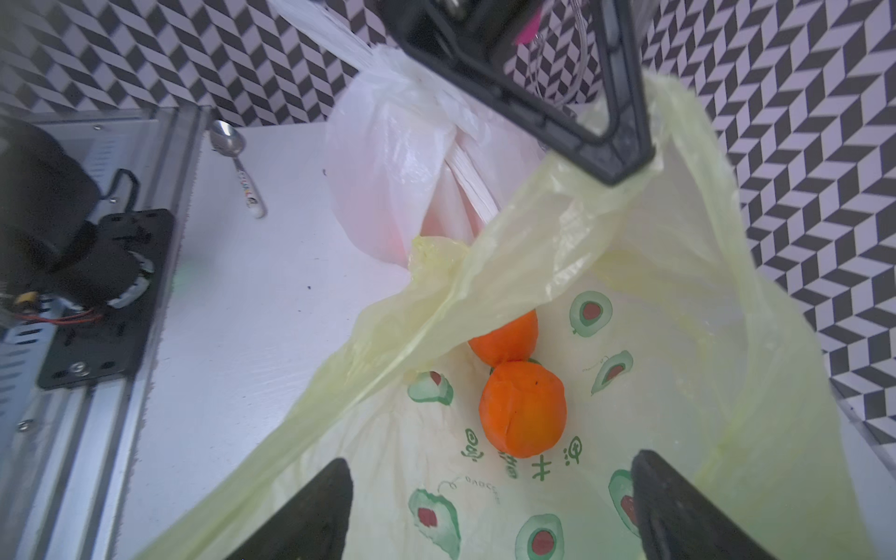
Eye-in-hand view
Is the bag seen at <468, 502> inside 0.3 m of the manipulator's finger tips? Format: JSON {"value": true}
